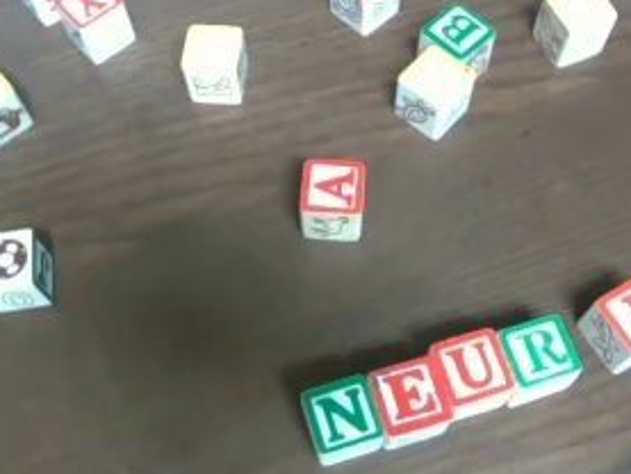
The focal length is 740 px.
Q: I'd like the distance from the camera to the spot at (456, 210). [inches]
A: 15.2
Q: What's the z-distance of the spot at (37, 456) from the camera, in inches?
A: 13.2
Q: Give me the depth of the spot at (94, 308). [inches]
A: 14.4
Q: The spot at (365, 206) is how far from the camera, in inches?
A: 15.3
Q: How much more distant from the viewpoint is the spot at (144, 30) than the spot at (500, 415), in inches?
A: 4.1
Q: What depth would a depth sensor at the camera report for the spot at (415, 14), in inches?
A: 17.5
